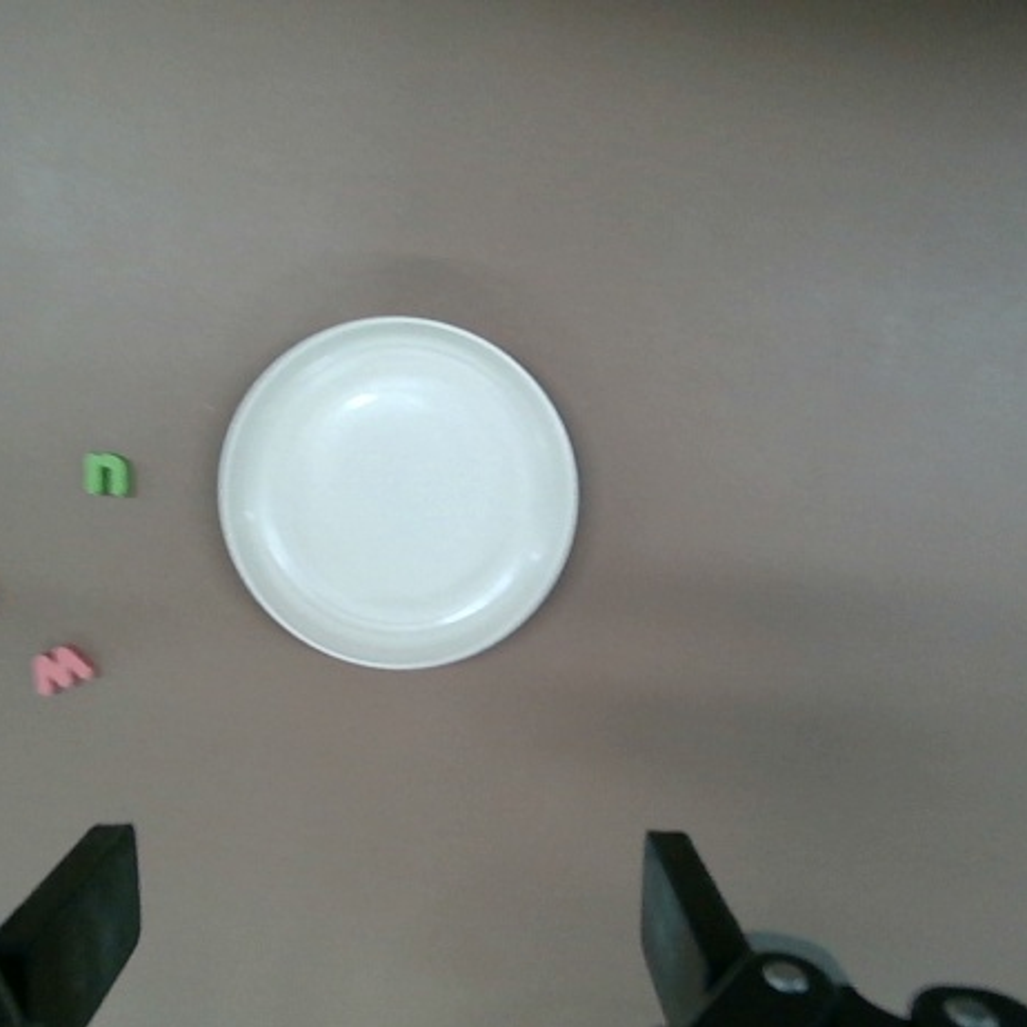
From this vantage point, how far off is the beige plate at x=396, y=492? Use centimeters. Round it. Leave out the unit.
50

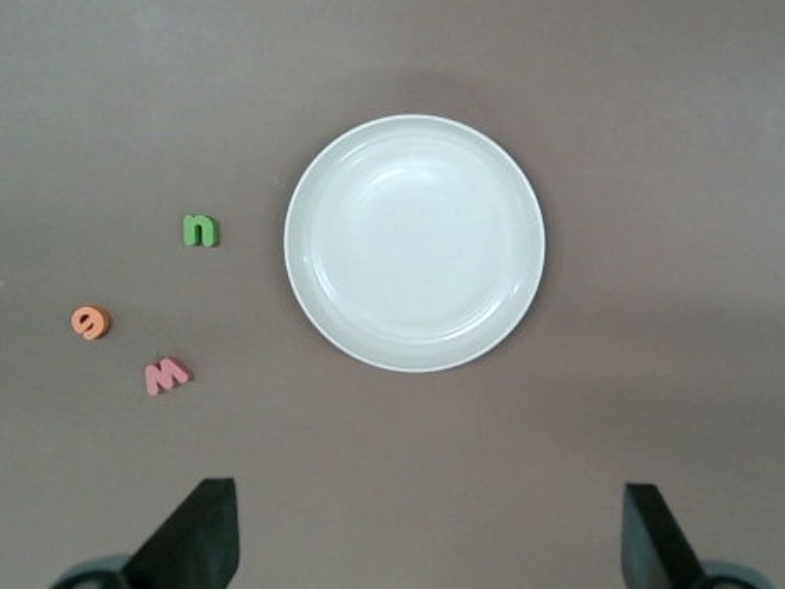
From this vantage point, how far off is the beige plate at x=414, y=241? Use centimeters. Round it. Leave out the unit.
52

